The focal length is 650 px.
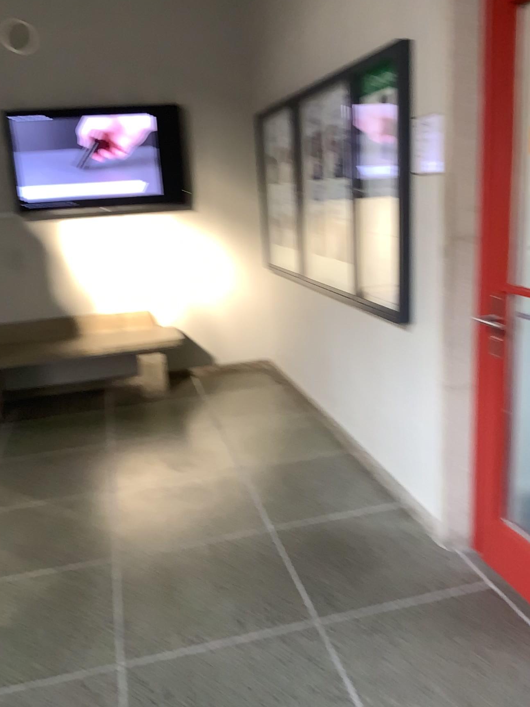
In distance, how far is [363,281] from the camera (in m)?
3.29

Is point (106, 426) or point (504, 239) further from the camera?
point (106, 426)

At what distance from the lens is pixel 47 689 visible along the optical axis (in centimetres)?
208

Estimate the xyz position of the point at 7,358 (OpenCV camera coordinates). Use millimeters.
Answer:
(-1843, 37, 4686)

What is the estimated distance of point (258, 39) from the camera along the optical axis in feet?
16.3

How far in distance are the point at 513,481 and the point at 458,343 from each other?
0.54 m

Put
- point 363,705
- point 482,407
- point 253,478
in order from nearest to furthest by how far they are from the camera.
point 363,705
point 482,407
point 253,478

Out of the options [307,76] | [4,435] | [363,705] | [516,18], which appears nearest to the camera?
[363,705]

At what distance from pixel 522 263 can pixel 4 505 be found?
2.71m

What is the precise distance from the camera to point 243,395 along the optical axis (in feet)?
15.9

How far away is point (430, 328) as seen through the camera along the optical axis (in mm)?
2689

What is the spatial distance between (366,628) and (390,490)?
1045mm

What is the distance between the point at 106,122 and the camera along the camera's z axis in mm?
4809

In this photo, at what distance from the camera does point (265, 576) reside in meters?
2.60

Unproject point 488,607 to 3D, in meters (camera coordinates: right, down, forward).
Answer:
(0.80, 0.91, 2.33)

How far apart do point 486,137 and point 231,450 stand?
2.32m

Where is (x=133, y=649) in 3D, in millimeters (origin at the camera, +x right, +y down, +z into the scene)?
(-450, 1013, 2228)

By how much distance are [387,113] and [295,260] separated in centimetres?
169

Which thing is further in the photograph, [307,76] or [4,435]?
[4,435]

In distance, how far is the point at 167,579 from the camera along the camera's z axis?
8.57 ft

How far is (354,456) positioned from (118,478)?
132cm

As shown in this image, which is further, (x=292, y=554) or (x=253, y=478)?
(x=253, y=478)

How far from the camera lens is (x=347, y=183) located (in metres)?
3.31
